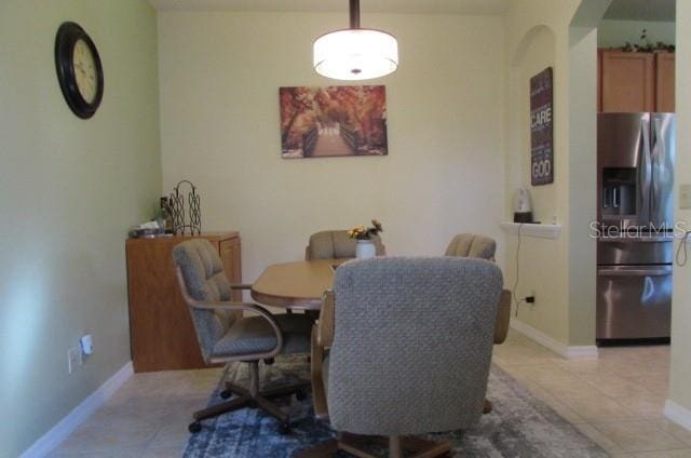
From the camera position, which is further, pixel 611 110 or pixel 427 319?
pixel 611 110

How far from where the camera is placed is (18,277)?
1.84 meters

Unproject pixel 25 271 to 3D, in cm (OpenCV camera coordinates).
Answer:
(-136, 18, 189)

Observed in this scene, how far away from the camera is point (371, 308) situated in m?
1.24

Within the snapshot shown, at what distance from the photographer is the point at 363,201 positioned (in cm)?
392

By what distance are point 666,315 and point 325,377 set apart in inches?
116

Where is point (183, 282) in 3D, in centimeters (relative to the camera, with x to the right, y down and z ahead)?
(-73, 24, 200)

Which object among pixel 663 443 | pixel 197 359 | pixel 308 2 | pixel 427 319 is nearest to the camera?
pixel 427 319

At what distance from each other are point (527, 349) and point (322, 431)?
1.87 m

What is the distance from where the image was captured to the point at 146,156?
11.1 feet

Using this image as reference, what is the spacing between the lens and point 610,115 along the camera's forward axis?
3162mm

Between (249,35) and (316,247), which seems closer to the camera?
(316,247)

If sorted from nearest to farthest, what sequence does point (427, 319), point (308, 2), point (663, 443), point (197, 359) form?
point (427, 319) < point (663, 443) < point (197, 359) < point (308, 2)

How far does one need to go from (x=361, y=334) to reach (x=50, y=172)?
1.75 meters

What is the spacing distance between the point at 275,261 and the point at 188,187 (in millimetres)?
976

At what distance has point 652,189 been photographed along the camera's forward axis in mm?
3176

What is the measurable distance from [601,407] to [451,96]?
2.70 meters

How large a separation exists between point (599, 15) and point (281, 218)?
107 inches

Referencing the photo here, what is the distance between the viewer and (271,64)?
3.79 metres

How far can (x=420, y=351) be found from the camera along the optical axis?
128cm

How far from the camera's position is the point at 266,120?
380cm

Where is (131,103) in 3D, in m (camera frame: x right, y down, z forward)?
(-1.51, -0.88, 3.13)

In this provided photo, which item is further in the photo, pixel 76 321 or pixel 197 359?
pixel 197 359
